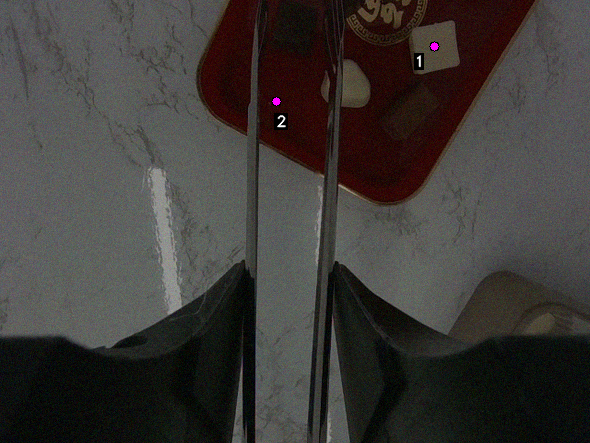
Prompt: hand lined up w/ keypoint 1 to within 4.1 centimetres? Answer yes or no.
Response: No

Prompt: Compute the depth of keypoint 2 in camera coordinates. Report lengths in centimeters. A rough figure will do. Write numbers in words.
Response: Twenty-five centimetres

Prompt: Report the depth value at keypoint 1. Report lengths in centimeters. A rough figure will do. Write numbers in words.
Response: Twenty-two centimetres

